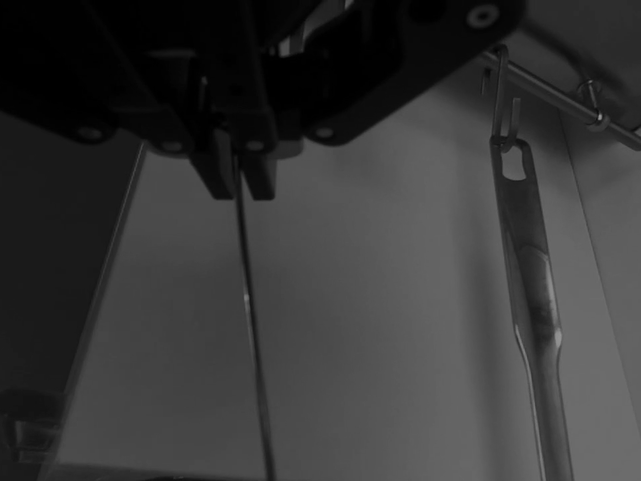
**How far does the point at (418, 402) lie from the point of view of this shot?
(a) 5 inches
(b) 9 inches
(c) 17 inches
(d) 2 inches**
b

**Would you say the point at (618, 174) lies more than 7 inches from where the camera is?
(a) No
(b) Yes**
b

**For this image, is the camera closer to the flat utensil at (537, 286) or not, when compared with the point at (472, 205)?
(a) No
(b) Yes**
b

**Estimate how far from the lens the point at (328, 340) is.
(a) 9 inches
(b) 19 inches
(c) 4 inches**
a

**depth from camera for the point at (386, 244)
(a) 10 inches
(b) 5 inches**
a

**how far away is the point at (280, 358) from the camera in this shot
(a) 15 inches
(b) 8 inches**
b

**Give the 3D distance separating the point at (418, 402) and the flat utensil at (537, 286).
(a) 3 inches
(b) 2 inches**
a

